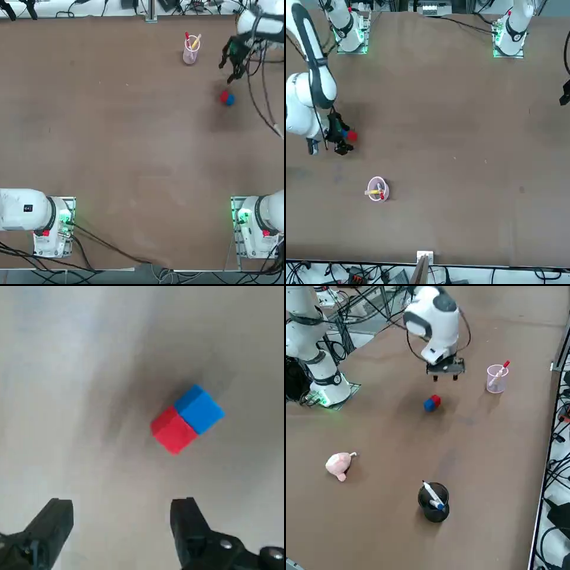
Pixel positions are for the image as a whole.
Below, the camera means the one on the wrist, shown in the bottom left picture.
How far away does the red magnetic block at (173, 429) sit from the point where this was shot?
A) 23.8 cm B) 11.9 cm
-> A) 23.8 cm
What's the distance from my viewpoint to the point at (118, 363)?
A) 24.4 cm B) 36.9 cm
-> A) 24.4 cm
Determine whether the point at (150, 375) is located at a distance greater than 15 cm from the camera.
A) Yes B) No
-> A) Yes
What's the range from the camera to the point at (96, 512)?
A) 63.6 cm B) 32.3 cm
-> B) 32.3 cm
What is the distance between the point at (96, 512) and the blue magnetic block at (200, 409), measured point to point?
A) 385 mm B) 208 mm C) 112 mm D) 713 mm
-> B) 208 mm
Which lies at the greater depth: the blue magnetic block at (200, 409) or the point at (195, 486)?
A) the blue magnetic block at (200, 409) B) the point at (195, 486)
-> B) the point at (195, 486)
